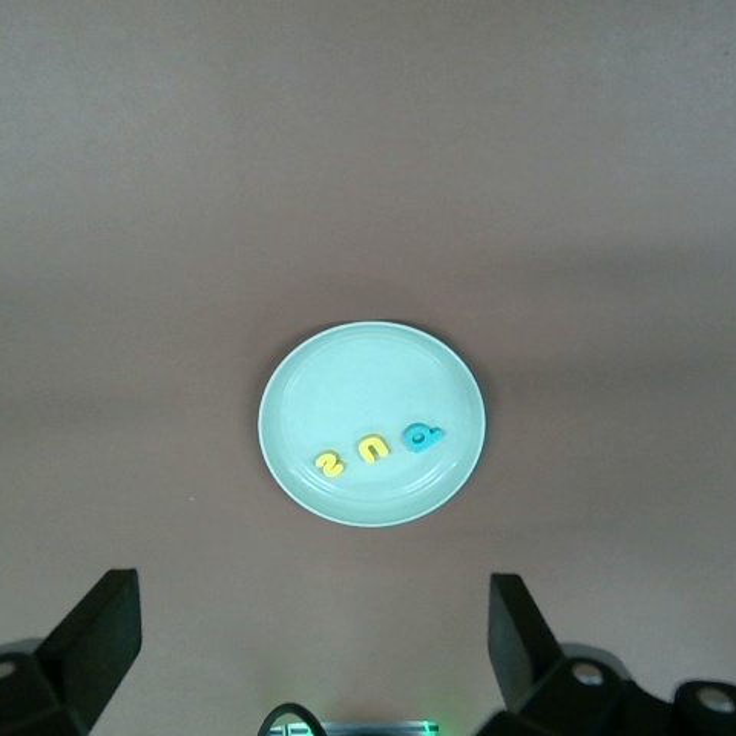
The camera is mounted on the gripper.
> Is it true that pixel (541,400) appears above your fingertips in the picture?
Yes.
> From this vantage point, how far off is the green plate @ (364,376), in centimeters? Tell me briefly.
I'd say 52.5 centimetres.
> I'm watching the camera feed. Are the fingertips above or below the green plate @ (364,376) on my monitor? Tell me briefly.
In the picture, the fingertips are below the green plate @ (364,376).
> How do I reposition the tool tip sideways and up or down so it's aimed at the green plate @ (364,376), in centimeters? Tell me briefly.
Shift it 1.8 centimetres right and 1.2 centimetres up.
